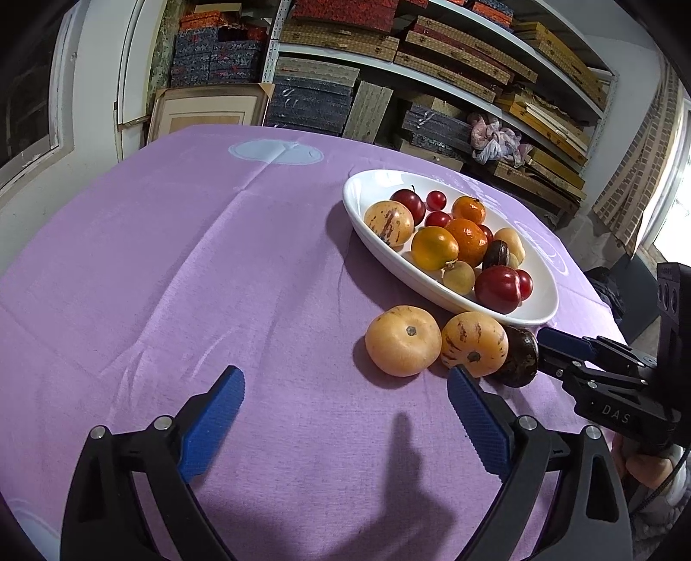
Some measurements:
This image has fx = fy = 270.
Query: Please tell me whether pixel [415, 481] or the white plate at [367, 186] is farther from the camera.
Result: white plate at [367, 186]
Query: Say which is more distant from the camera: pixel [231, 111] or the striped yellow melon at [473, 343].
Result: pixel [231, 111]
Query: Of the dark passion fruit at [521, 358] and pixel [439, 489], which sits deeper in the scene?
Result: dark passion fruit at [521, 358]
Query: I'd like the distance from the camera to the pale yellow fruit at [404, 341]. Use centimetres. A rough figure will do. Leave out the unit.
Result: 14
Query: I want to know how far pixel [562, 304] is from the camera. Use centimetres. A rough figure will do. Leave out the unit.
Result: 29
